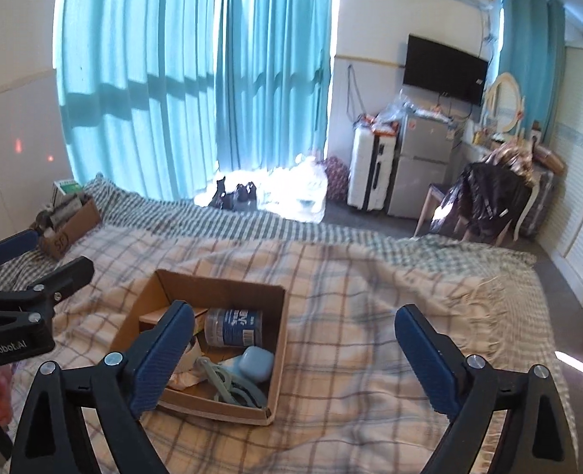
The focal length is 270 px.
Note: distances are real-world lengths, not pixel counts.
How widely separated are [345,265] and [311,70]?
1.960 m

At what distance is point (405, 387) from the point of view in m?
0.293

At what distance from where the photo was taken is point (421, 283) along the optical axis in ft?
1.329

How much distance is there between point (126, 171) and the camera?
1.099m

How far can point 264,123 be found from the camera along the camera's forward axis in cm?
215.9

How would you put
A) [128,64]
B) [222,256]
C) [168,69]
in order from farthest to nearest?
1. [168,69]
2. [128,64]
3. [222,256]

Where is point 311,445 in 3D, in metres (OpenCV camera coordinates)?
(0.024, 0.258, 0.253)

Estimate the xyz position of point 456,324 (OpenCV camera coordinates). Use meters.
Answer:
(0.250, 0.135, 0.334)

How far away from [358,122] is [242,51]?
44.81 inches

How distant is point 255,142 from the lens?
7.432ft

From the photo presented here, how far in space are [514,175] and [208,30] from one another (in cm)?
216.8

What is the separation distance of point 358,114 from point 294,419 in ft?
6.856

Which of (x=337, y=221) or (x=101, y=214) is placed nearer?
(x=101, y=214)

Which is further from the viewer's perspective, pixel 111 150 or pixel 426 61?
pixel 426 61

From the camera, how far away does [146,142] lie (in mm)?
1208

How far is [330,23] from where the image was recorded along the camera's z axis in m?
1.594

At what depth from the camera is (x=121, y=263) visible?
1.580ft

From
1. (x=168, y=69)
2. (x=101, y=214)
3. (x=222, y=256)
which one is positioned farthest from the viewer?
(x=168, y=69)

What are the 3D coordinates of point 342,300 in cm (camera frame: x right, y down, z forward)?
(8.7, 11.0, 44.3)

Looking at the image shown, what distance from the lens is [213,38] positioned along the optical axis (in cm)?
159.4

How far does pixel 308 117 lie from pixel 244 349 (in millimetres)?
2090

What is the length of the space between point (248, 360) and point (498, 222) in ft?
4.098

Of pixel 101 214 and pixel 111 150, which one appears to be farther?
pixel 111 150
